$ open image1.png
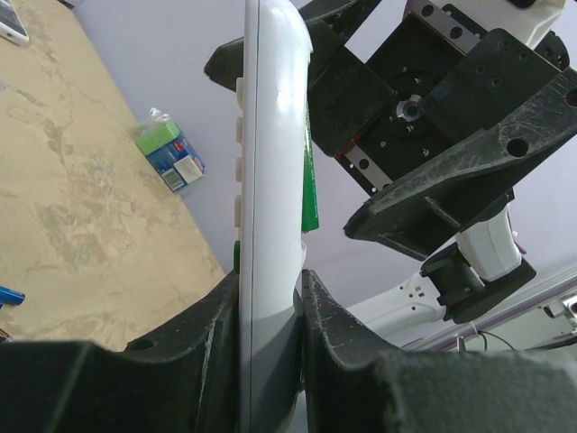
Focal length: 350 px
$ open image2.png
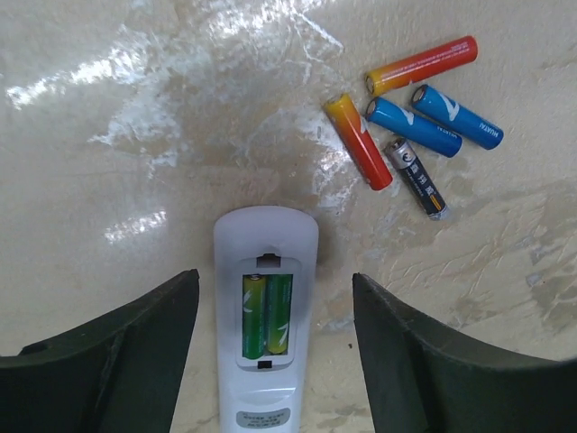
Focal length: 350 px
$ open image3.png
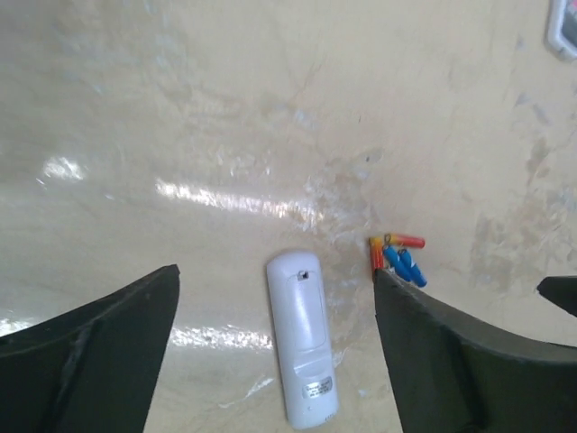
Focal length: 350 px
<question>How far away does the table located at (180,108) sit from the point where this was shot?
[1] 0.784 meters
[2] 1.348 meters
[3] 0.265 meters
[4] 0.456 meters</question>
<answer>3</answer>
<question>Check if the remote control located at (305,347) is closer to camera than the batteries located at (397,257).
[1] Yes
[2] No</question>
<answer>1</answer>
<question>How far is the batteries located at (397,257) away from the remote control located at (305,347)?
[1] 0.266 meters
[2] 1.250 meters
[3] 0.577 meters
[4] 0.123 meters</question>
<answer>4</answer>
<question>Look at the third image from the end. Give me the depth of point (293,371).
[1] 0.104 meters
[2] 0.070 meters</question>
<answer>1</answer>
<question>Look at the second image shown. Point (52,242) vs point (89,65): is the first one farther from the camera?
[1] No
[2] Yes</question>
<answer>2</answer>
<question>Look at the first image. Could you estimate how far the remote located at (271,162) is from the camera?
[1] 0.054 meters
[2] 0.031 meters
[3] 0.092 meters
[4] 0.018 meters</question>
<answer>3</answer>
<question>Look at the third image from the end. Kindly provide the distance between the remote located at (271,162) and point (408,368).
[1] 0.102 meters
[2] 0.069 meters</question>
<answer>2</answer>
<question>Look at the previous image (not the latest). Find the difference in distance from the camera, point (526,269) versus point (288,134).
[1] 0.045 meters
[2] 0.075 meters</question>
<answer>1</answer>
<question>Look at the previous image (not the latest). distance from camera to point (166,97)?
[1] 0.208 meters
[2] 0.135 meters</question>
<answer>2</answer>
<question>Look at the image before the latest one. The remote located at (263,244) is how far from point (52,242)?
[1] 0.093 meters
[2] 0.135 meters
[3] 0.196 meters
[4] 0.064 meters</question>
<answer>1</answer>
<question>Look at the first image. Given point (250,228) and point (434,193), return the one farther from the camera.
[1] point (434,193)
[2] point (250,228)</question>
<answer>1</answer>
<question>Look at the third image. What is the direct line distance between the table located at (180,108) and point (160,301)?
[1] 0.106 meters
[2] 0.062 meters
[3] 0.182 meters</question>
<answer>3</answer>
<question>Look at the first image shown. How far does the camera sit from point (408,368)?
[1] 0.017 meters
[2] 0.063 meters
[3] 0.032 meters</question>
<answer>3</answer>
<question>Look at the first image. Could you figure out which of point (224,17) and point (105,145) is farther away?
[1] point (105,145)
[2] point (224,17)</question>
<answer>2</answer>
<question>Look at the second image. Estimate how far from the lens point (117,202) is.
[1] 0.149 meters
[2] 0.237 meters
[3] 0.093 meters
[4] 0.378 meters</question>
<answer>1</answer>
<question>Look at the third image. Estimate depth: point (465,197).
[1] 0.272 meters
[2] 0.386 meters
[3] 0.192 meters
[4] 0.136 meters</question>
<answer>2</answer>
